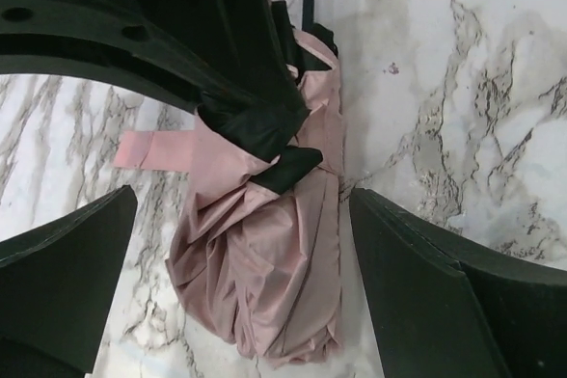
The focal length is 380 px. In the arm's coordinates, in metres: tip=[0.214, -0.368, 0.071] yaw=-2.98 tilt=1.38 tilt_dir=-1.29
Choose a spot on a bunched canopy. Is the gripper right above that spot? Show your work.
Bunched canopy: pixel (268, 274)
Spot straight below the gripper: (244, 199)
Error right in the image ≈ 0.011 m
Error up in the image ≈ -0.029 m
Image right, in the arm's axes = (cos(yaw), sin(yaw)) = (cos(-2.98), sin(-2.98)) = (-0.987, -0.161)
Image up, in the arm's axes = (-sin(yaw), cos(yaw)) = (0.161, -0.987)
Move = error right × image right + error up × image up = 0.011 × (-0.987, -0.161) + (-0.029) × (0.161, -0.987) = (-0.016, 0.027) m
New position = tip + move = (0.214, -0.368) + (-0.016, 0.027) = (0.198, -0.341) m
Length of the move = √((-0.016)² + 0.027²) = 0.031 m
Lined up (within 0.02 m)? 0.031 ≥ 0.02, so no
